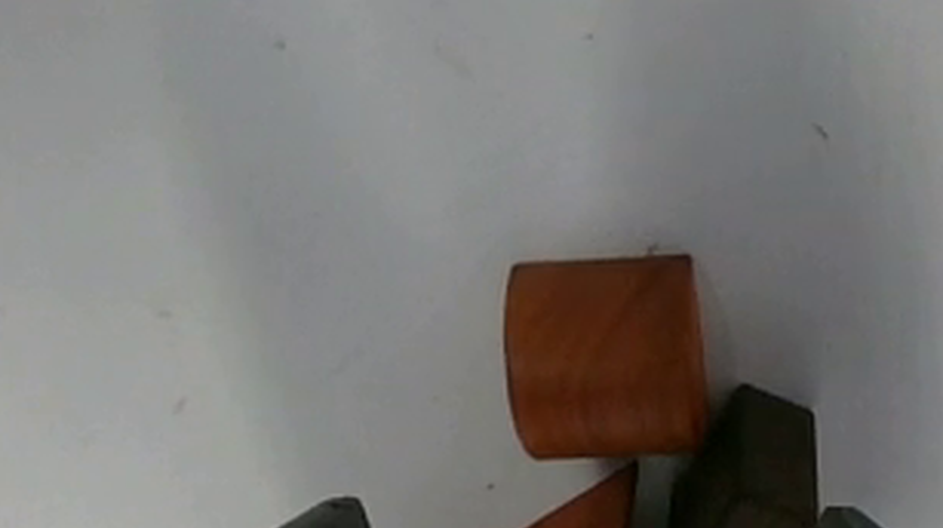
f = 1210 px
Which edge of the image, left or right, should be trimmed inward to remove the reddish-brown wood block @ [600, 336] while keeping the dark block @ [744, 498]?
Left.
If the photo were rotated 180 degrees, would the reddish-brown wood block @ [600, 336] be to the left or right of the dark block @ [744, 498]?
Right.
